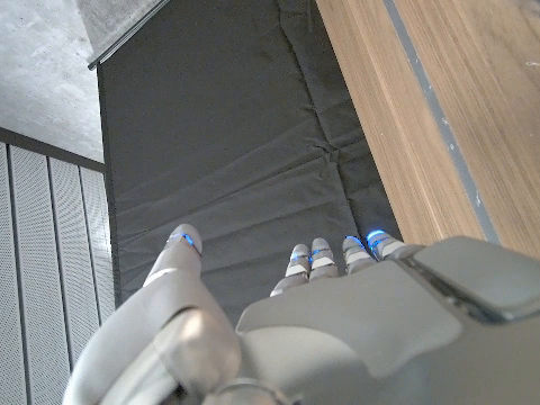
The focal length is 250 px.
Query: Compute the norm of the vector from the surface at (280, 206) to the surface at (127, 245).
Result: That's roughly 0.544 m.
Query: Which one is less deep in the scene, the surface at (536, 32) or the surface at (524, 149)?
Result: It's the surface at (536, 32).
Query: Depth check: which is nearer the camera, the surface at (127, 245) or the surface at (411, 182)?
Result: The surface at (411, 182), it seems.
Query: Does the surface at (280, 206) fall at a range of less than 1 m from the camera? Answer yes or no.
Result: yes
